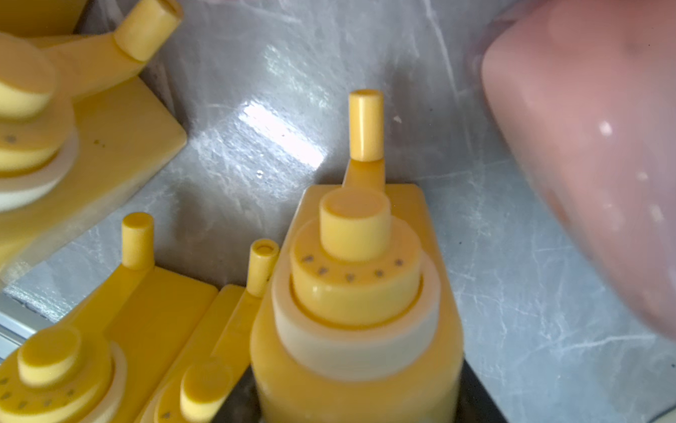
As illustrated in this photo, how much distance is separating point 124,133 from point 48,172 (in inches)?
1.36

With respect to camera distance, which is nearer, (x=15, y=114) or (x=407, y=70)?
(x=15, y=114)

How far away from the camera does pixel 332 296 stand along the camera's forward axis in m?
0.063

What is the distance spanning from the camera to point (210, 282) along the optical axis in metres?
0.173

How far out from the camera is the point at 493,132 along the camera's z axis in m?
0.116

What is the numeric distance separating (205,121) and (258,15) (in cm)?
4.4

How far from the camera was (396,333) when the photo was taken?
6.2 cm

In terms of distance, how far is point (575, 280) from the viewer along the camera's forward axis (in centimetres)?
13.8

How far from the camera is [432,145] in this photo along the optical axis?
0.122 metres

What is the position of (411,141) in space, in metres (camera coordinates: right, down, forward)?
(0.028, -0.025, 0.123)

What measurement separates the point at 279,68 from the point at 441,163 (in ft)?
0.222

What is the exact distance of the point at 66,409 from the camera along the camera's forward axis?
0.103 meters

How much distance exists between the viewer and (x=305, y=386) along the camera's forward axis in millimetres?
66

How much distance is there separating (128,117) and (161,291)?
2.93 inches

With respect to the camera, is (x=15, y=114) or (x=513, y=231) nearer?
(x=15, y=114)

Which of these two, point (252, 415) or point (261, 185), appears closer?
point (252, 415)

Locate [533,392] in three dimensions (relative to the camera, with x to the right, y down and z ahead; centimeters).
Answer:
(9.8, 8.3, 17.0)
